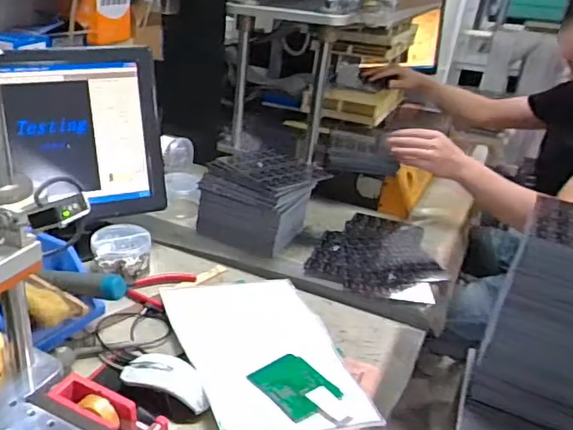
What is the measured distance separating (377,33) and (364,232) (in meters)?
0.461

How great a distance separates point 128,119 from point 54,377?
488 millimetres

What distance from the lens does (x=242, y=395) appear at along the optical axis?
0.658 m

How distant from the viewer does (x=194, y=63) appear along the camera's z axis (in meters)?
1.279

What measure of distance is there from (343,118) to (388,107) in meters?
0.142

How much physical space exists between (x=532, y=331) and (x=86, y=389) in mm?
579

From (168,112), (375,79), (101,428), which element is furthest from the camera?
(375,79)

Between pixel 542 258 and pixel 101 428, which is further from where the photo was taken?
pixel 542 258

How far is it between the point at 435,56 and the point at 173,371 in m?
1.790

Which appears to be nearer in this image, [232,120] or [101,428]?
[101,428]

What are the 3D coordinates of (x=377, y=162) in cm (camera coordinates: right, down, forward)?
(17.5, -10.5, 116.8)

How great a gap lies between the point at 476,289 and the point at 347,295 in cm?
56.0

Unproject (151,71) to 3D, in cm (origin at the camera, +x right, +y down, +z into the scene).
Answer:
(-22.4, -23.7, 90.8)

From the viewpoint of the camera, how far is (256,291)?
810 millimetres

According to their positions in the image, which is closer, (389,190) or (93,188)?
(93,188)

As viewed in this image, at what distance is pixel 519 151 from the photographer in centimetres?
220.6

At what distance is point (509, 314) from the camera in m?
0.800

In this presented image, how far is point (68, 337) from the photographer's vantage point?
706 millimetres

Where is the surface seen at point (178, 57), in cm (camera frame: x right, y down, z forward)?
(-26.2, -37.6, 132.2)

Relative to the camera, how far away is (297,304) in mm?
825

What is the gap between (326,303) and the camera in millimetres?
858

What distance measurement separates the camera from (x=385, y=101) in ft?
4.952

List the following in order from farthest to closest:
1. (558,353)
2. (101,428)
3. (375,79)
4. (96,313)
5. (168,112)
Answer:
1. (375,79)
2. (168,112)
3. (558,353)
4. (96,313)
5. (101,428)
